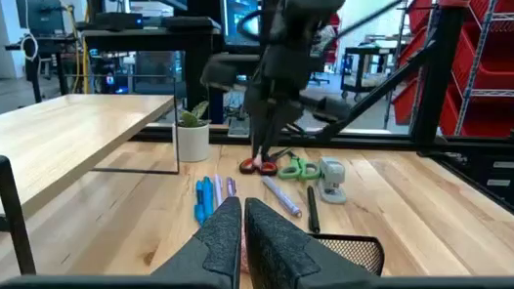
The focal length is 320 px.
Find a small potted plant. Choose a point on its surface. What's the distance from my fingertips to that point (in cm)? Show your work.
Where the fingertips would meet: at (245, 212), depth ~ 11.0 cm
Small potted plant: at (192, 129), depth ~ 63.6 cm
Forward = object depth - fingertip depth = 63.6 - 11.0 = 52.6 cm
Right of the fingertips ~ -5.7 cm
Down from the fingertips ~ -7.6 cm
Distance = sqrt(forward**2 + right**2 + down**2) = sqrt(52.6**2 + (-5.7)**2 + (-7.6)**2) = 53.5 cm
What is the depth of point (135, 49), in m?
1.06
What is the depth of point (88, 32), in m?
1.07
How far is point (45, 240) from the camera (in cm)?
40.2
